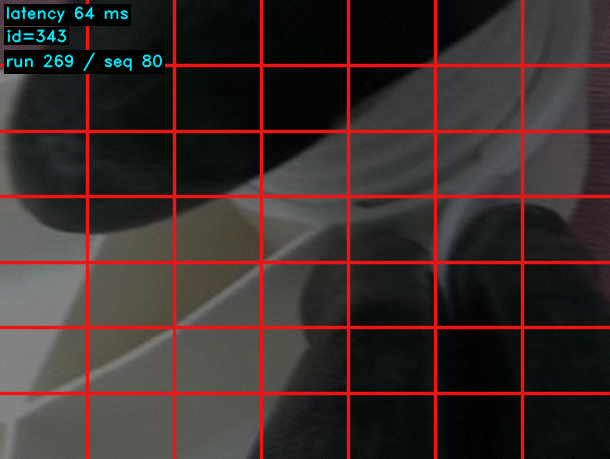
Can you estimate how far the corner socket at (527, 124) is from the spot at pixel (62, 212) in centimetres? 5.4 centimetres
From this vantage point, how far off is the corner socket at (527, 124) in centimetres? 9.9 centimetres
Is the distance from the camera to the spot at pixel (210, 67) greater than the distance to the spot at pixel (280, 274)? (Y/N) N
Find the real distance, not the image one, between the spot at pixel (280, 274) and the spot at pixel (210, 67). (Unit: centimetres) 4.7 centimetres
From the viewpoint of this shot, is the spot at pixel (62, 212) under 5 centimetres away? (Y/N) N
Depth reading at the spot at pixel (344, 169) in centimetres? 9.8 centimetres
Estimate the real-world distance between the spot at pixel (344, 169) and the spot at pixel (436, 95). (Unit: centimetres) 1.4 centimetres
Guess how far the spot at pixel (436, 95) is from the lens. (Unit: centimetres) 9.2 centimetres
